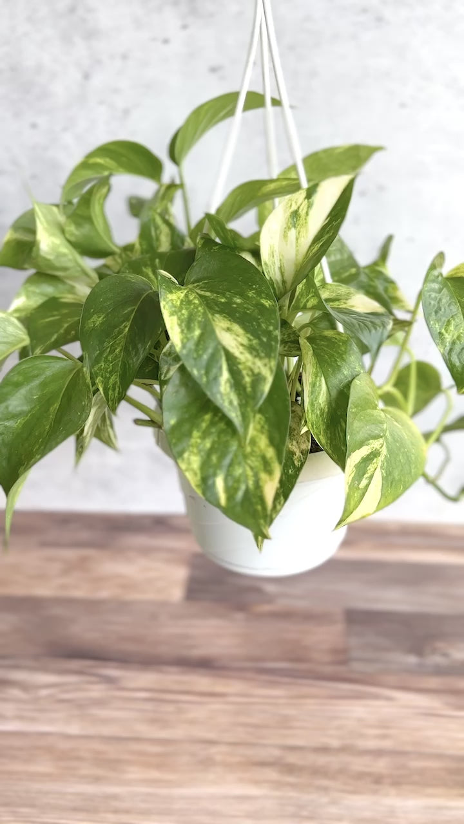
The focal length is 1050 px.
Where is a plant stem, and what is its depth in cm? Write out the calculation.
Location: (405, 343)
Edge pixels: (389, 385), (421, 289)
Apparent size = √((421 − 389)² + (385 − 289)²) = 101 px
Physical size ≈ 10.3 cm
Depth = focal length × physical size / apparent size = 1050 × 10.3 / 101 = 107.1 cm
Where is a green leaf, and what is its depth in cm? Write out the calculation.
Location: (225, 330)
Edge pixels: (205, 253), (246, 431)
Apparent size = √((246 − 205)² + (431 − 253)²) = 183 px
Physical size ≈ 12.7 cm
Depth = focal length × physical size / apparent size = 1050 × 12.7 / 183 = 72.9 cm
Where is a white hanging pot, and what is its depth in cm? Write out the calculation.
Location: (287, 530)
Edge pixels: (200, 546), (343, 505)
Apparent size = √((343 − 200)² + (546 − 505)²) = 149 px
Physical size ≈ 12.8 cm
Depth = focal length × physical size / apparent size = 1050 × 12.8 / 149 = 90.2 cm
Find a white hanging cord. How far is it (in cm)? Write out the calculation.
Location: (269, 103)
Edge pixels: (263, 15), (273, 176)
Apparent size = √((273 − 263)² + (176 − 15)²) = 161 px
Physical size ≈ 14.3 cm
Depth = focal length × physical size / apparent size = 1050 × 14.3 / 161 = 93.3 cm
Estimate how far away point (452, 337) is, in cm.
80.4
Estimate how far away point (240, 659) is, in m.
1.166
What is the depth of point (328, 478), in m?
0.881
